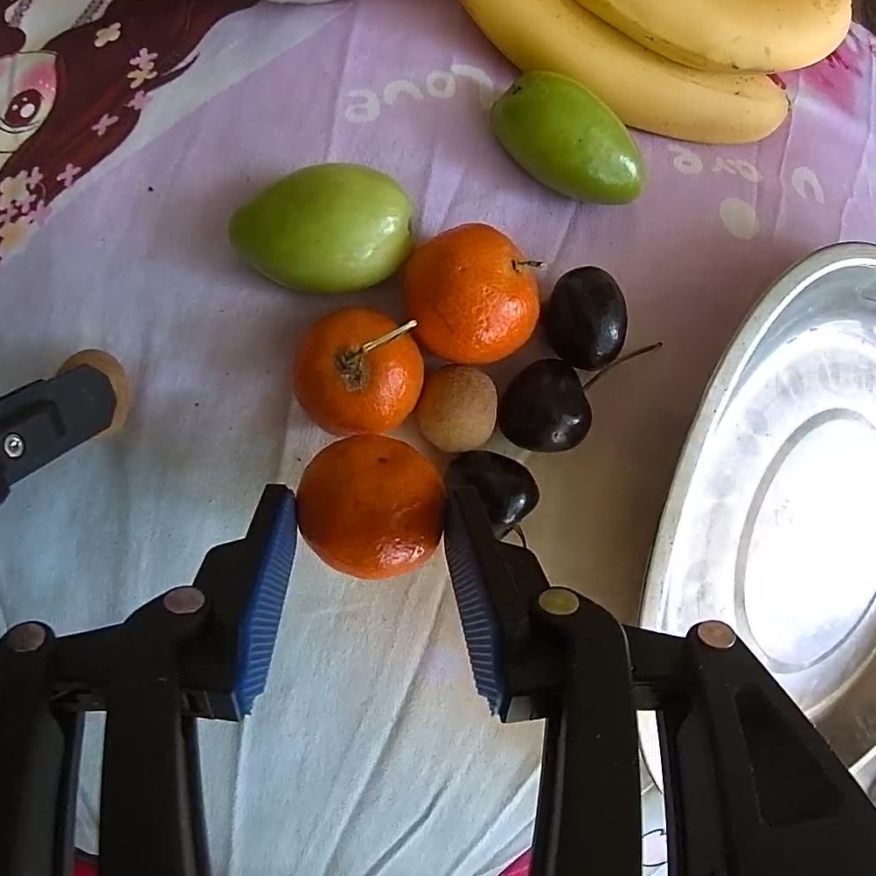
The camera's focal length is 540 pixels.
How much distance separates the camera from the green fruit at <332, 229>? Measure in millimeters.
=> 144 millimeters.
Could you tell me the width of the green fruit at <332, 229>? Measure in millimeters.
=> 37 millimeters.
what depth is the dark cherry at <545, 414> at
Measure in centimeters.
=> 15.1 centimeters.
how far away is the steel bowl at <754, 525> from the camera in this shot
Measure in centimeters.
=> 15.7 centimeters.
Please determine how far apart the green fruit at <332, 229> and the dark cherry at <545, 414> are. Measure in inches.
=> 3.2 inches.
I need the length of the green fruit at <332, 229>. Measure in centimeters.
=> 5.4 centimeters.
